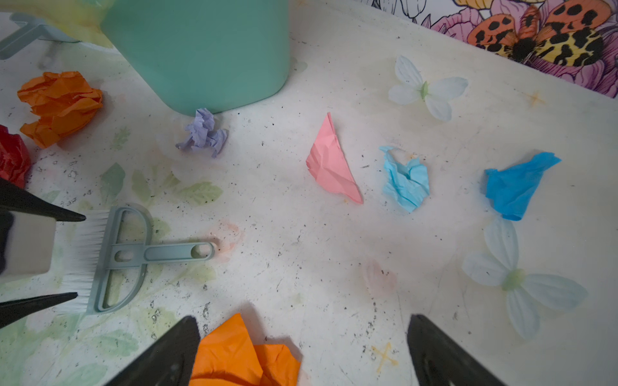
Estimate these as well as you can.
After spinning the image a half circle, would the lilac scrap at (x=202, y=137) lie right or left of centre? Right
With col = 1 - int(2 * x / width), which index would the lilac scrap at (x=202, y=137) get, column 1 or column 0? Column 1
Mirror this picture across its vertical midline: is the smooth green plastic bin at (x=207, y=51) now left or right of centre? Right
